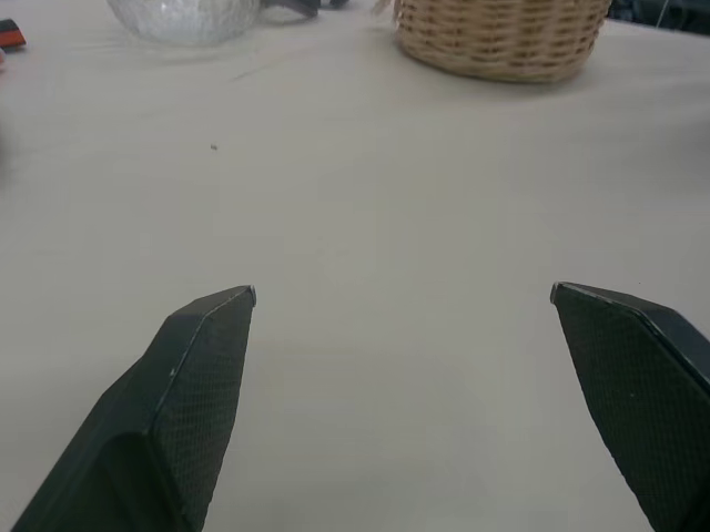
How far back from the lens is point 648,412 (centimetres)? 7.0 centimetres
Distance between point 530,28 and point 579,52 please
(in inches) 2.1 inches
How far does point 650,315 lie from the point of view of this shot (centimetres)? 7.3 centimetres
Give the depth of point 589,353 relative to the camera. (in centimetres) 8.8 centimetres
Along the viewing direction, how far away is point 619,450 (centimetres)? 7.7 centimetres
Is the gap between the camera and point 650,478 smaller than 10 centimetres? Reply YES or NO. YES
